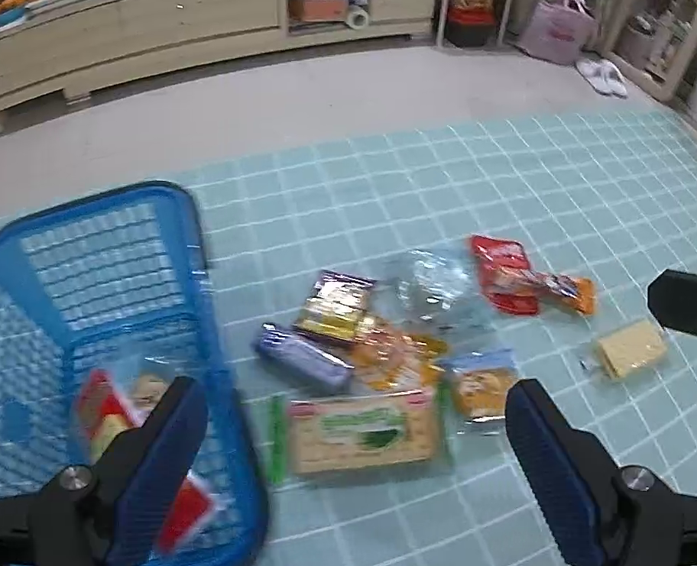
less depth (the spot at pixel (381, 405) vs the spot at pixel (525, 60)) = The spot at pixel (381, 405)
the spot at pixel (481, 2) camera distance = 5 ft
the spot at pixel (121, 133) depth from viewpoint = 4 ft
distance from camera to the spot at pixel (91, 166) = 4 ft
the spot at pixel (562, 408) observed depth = 1 ft
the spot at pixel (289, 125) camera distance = 4 ft
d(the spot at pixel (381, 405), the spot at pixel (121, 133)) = 4 ft
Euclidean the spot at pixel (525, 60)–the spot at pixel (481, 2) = 1 ft
